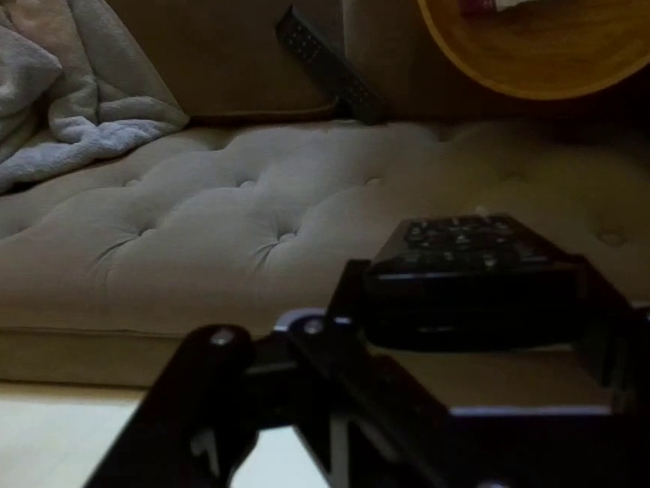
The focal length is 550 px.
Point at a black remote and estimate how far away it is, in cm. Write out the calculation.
Position in the image: (338, 78)
Edges: (280, 19), (380, 120)
Apparent size = √((380 - 280)² + (120 - 19)²) = 142 px
Physical size ≈ 18.9 cm
Depth = focal length · physical size / apparent size = 550 · 18.9 / 142 = 73.2 cm
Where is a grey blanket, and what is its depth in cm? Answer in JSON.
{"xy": [23, 92], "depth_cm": 73.7}
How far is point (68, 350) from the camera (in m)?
0.60
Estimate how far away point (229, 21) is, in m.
0.76
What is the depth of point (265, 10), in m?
0.75
